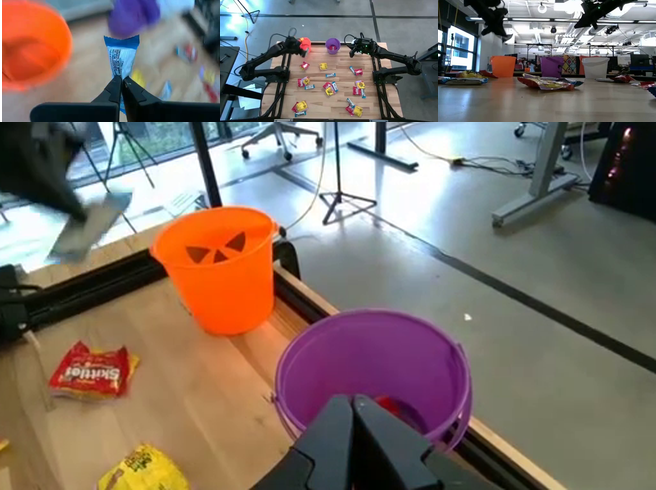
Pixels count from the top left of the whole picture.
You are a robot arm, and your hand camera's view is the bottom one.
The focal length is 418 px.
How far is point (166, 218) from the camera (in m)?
2.72
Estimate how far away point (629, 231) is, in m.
2.19
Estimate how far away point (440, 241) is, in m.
2.28
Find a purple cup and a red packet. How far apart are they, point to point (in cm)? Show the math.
Purple cup: pixel (371, 373), depth ~ 38.8 cm
Red packet: pixel (92, 373), depth ~ 48.0 cm
Offset in the image plane ~ 31.0 cm
Depth offset = 48.0 - 38.8 = 9.2 cm
Total distance = sqrt(offset in the image plane**2 + depth offset**2) = sqrt(31.0**2 + 9.2**2) = 32.3 cm
